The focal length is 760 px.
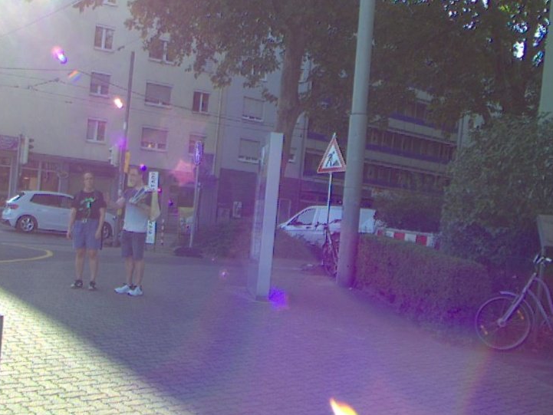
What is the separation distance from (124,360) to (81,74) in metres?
41.0

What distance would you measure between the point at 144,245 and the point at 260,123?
43220mm

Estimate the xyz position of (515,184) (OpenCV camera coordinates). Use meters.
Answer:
(2.85, -0.26, 9.54)

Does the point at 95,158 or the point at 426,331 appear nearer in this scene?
the point at 426,331

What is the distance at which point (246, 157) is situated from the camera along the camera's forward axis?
52.6m

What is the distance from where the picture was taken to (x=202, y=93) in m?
49.8

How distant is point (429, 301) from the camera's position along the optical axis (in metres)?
9.58

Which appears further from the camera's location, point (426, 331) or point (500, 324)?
point (426, 331)

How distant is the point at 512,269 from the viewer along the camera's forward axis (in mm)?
8888

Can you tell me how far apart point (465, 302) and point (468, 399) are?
273cm

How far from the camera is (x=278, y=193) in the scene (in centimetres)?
1109

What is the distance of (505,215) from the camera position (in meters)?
9.56

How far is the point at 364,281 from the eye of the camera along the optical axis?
13471 mm

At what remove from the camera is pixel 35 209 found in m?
24.5

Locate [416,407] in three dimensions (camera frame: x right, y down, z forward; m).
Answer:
(1.08, 1.52, 6.03)

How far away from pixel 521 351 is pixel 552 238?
1346 millimetres

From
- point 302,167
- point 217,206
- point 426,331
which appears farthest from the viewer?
point 302,167

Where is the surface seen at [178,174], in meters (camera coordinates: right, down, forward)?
(-6.27, -1.99, 47.51)

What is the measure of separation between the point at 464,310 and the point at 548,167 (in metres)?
2.52

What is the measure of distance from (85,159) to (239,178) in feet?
37.1

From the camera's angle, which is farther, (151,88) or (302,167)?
(302,167)

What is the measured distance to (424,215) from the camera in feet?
47.9

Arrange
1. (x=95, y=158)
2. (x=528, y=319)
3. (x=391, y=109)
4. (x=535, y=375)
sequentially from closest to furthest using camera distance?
(x=535, y=375)
(x=528, y=319)
(x=391, y=109)
(x=95, y=158)
